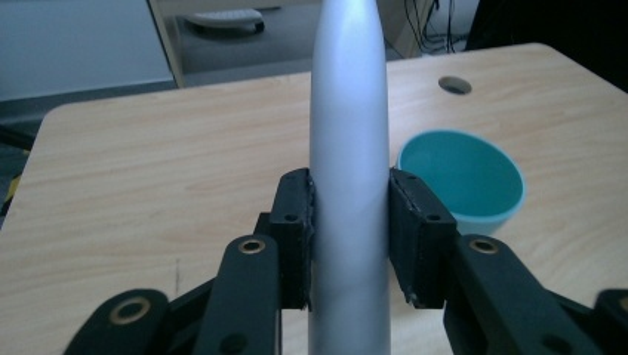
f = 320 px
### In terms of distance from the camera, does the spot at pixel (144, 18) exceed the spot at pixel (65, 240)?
Yes

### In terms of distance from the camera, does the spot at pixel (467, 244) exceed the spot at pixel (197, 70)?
No

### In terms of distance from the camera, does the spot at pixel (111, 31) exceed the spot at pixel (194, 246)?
Yes

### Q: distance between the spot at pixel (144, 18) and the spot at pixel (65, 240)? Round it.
Approx. 115 cm

